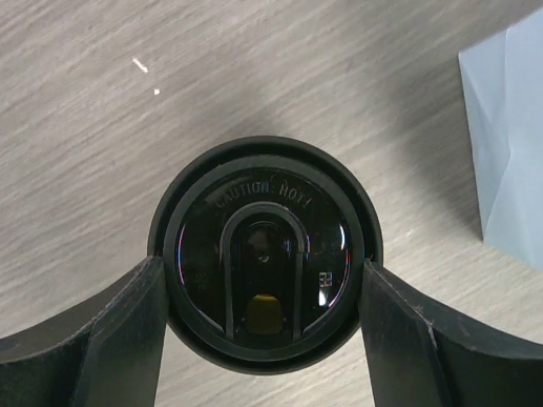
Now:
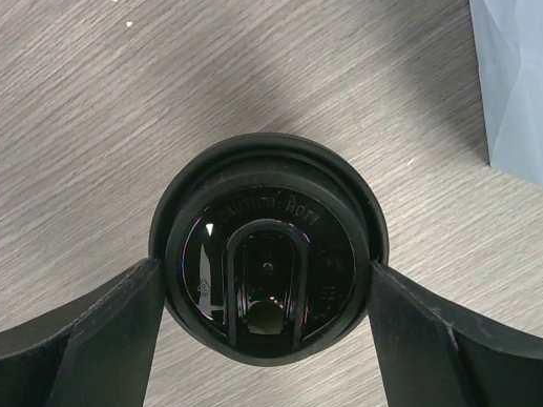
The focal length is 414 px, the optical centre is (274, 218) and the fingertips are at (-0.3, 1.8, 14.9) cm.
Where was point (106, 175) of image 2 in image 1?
[119, 227]
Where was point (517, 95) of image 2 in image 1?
[507, 181]
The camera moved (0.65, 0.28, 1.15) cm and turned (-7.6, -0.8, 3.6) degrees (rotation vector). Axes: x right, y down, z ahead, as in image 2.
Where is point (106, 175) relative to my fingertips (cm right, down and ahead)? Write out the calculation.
In image 1: (119, 227)
Lens distortion: small
Corrected for the turn = (119, 227) rotated by (7.6, 0.8, -3.6) degrees = (124, 182)
Parallax in x = 124 − 106 = 18 px
Pixels from centre = 124 − 274 = -150 px
Depth = (focal length × move right − pixels from centre × move ahead) / parallax = (414 × 0.65 − (-150) × 1.15) / 18 = (269.1 − (-172.5)) / 18 = 441.6 / 18 = 24.5 cm
Right of the camera = (x − centre x) × depth / focal length = (106 − 274) × 24.5 / 414 = -9.9 cm
Down from the camera = (y − centre y) × depth / focal length = (175 − 218) × 24.5 / 414 = -2.5 cm
Offset = (right, down, depth) − fingertips = (-9.9, -2.5, 24.5) − (-0.3, 1.8, 14.9) = (-9.6, -4.3, 9.6) cm
Would the fingertips close on that exact spot? no
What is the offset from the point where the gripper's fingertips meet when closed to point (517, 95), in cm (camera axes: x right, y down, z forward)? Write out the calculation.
In image 1: (507, 181)
Lens distortion: small
Corrected for the turn = (507, 181) rotated by (7.6, 0.8, -3.6) degrees = (516, 109)
Parallax in y = 109 − 95 = 14 px
Pixels from centre = 109 − 218 = -109 px
Depth = (focal length × move down − pixels from centre × move ahead) / parallax = (414 × 0.28 − (-109) × 1.15) / 14 = (115.92 − (-125.35)) / 14 = 241.27 / 14 = 17.2 cm
Right of the camera = (x − centre x) × depth / focal length = (517 − 274) × 17.2 / 414 = 10.1 cm
Down from the camera = (y − centre y) × depth / focal length = (95 − 218) × 17.2 / 414 = -5.1 cm
Offset = (right, down, depth) − fingertips = (10.1, -5.1, 17.2) − (-0.3, 1.8, 14.9) = (10.4, -6.9, 2.3) cm
Would the fingertips close on that exact spot? no
